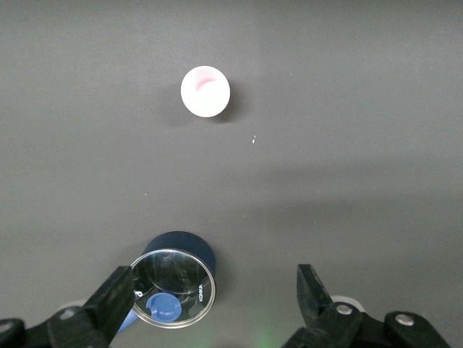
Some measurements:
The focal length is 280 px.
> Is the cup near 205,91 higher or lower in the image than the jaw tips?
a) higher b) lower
a
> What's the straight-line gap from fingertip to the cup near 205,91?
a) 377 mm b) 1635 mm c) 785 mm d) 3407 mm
a
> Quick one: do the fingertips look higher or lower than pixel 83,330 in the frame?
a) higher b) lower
a
